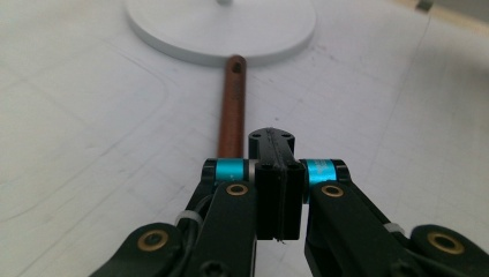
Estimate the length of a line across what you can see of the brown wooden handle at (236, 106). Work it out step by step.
Physical size ≈ 1.6 cm
Edge pixels: (222, 106), (244, 107)
Apparent size = √((244 − 222)² + (107 − 106)²) = 22 px
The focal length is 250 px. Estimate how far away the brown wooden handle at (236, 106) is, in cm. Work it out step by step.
Depth = focal length × physical size / apparent size = 250 × 1.6 / 22 = 18.2 cm
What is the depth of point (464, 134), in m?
0.210
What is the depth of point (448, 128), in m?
0.212
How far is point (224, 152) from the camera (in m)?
0.162
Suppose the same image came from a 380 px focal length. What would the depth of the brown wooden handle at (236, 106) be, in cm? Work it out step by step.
Depth = focal length × physical size / apparent size = 380 × 1.6 / 22 = 27.6 cm
